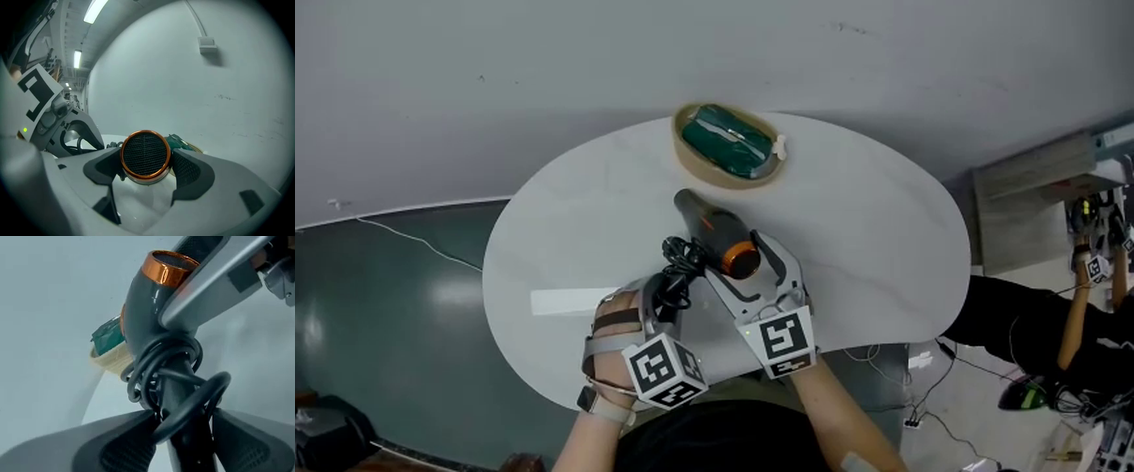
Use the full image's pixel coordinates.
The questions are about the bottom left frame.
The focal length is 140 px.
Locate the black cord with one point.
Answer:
[161, 371]

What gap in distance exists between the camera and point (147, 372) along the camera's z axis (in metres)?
0.111

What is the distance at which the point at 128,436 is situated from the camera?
0.068 metres

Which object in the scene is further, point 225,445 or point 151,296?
point 151,296

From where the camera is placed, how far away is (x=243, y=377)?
20.4 cm

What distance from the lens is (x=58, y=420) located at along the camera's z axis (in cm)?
35.0

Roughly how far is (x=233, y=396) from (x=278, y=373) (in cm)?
8.7

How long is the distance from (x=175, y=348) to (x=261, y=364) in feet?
0.636

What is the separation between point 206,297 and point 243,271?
0.029m

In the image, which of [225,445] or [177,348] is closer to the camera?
[225,445]

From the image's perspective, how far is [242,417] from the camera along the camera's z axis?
0.067m

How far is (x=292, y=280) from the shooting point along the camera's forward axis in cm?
6.4

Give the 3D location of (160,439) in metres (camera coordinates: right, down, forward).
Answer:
(0.007, 0.057, 0.088)

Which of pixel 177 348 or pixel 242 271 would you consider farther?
pixel 177 348

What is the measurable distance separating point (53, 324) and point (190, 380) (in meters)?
0.353

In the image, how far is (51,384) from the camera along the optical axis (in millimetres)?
336

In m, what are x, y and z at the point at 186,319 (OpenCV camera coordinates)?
(0.028, -0.025, 0.098)

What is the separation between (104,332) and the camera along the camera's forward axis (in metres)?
0.324
